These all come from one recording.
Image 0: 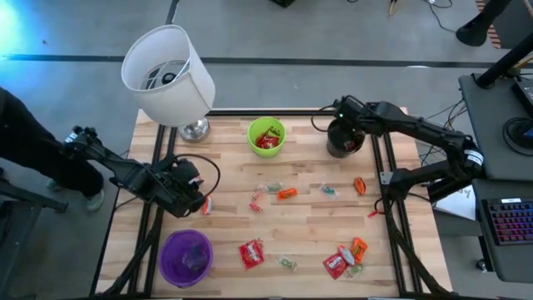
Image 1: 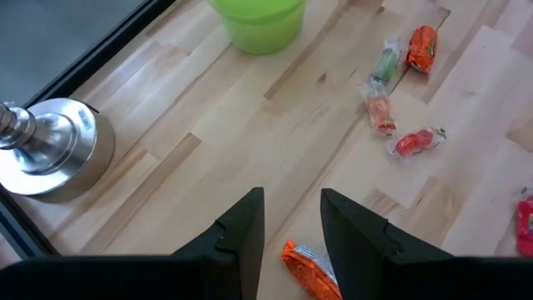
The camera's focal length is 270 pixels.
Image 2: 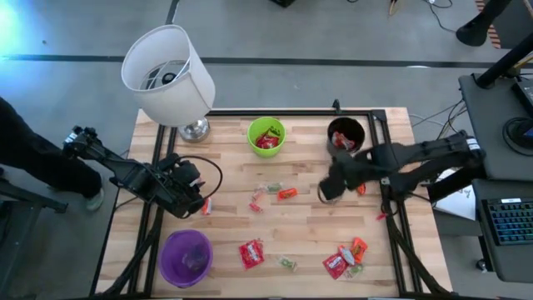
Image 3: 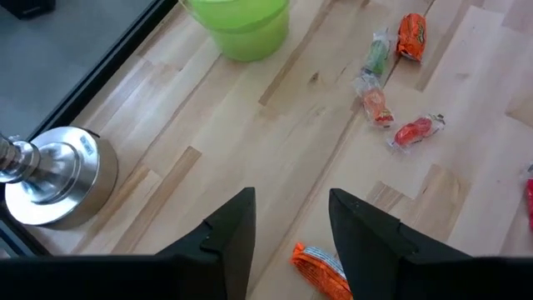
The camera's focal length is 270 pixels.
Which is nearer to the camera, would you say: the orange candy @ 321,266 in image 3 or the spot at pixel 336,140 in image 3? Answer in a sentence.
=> Between the spot at pixel 336,140 in image 3 and the orange candy @ 321,266 in image 3, the nearer to the camera turns out to be the orange candy @ 321,266 in image 3.
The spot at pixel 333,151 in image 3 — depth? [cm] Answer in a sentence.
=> Seen from the camera, the spot at pixel 333,151 in image 3 lies at a depth of 31.9 cm.
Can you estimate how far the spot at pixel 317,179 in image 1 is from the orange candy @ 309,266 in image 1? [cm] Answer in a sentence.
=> The vector from the orange candy @ 309,266 in image 1 to the spot at pixel 317,179 in image 1 has a length of 9.5 cm.
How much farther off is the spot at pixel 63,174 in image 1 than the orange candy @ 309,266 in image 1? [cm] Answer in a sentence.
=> The depth gap between the orange candy @ 309,266 in image 1 and the farther spot at pixel 63,174 in image 1 is 4.0 cm.
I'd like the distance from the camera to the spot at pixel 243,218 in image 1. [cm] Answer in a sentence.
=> From the lens, the spot at pixel 243,218 in image 1 is about 7.7 cm away.
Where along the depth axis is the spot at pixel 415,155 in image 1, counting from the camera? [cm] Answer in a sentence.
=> The camera is separated from the spot at pixel 415,155 in image 1 by 31.1 cm.
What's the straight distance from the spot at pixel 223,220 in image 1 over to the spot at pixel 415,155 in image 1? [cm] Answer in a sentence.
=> The distance of the spot at pixel 223,220 in image 1 from the spot at pixel 415,155 in image 1 is about 29.8 cm.
